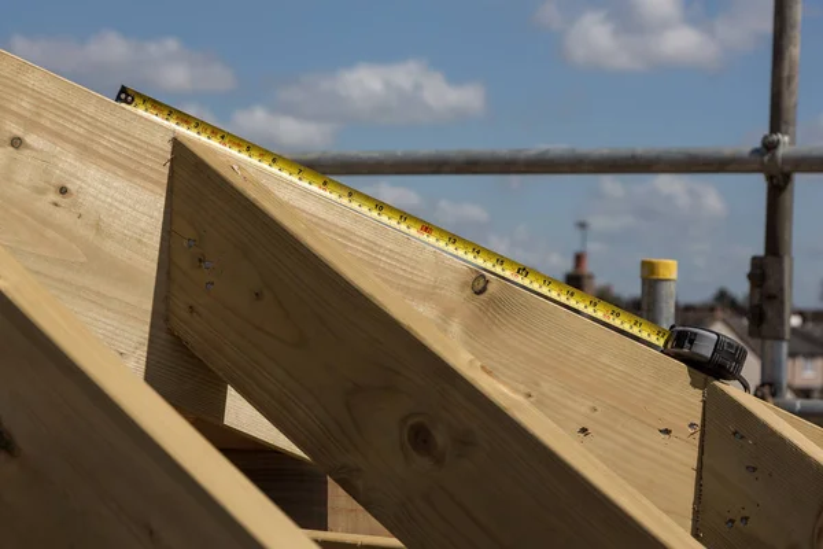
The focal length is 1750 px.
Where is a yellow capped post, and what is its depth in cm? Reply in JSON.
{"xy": [659, 291], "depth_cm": 218.9}
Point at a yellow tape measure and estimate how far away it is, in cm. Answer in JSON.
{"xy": [401, 218], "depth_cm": 175.1}
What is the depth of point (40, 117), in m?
1.32
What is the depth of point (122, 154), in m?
1.34
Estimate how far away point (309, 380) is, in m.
1.29
